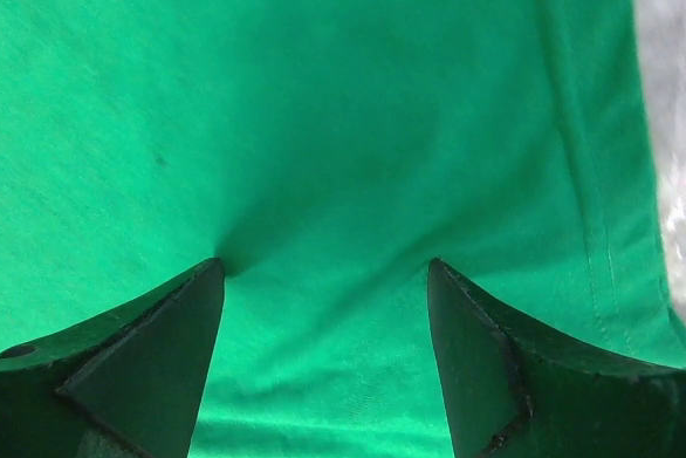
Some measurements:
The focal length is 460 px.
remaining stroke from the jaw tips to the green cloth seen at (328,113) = 1.9 cm
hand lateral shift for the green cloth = 0.2 cm to the right
